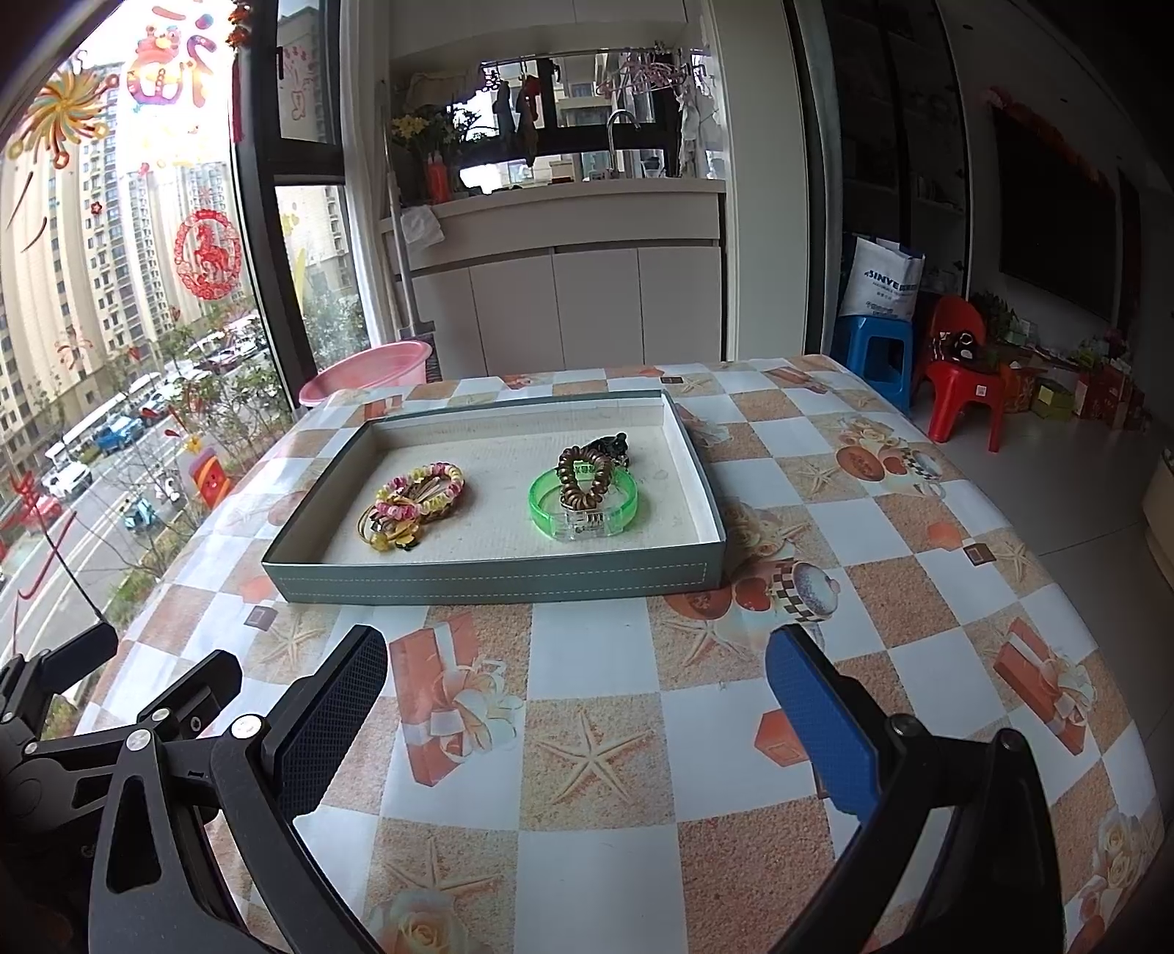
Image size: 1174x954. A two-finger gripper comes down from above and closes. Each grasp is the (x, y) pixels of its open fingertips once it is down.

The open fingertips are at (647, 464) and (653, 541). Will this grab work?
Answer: No

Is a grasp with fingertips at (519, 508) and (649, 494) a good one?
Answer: Yes

